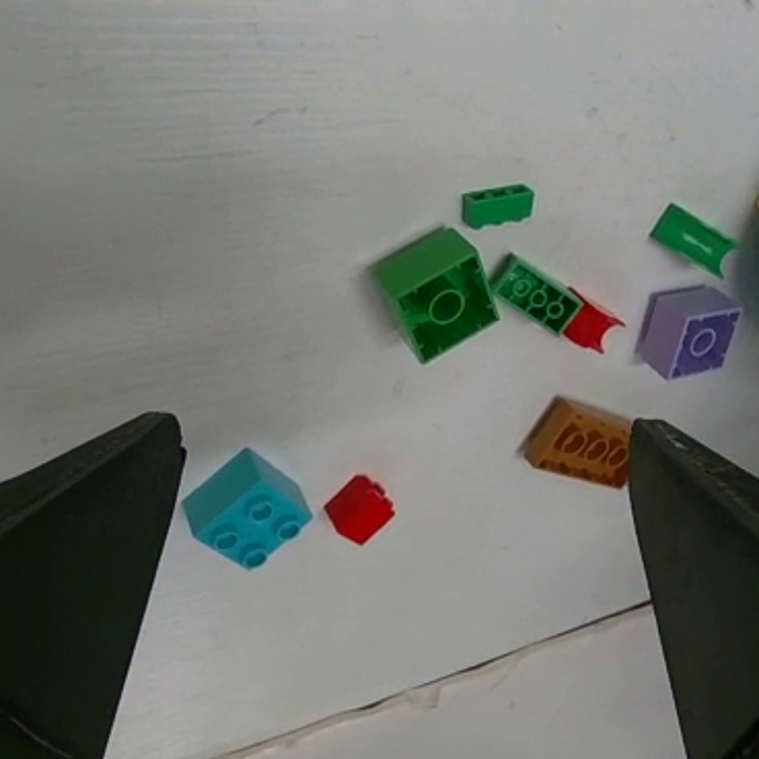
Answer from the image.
1. After mirroring the image left-to-right, which would appear higher, the turquoise brick located at (249,507) or the purple brick located at (688,328)?
The purple brick
2. If I put my fingers on the left side of the purple brick located at (688,328), from the camera's view, are they between the purple brick located at (688,328) and the turquoise brick located at (249,507)?
Yes
3. If your gaze crosses the photo side to side and lands on the turquoise brick located at (249,507) earlier than the purple brick located at (688,328), which edge is it heading toward, left or right?
Right
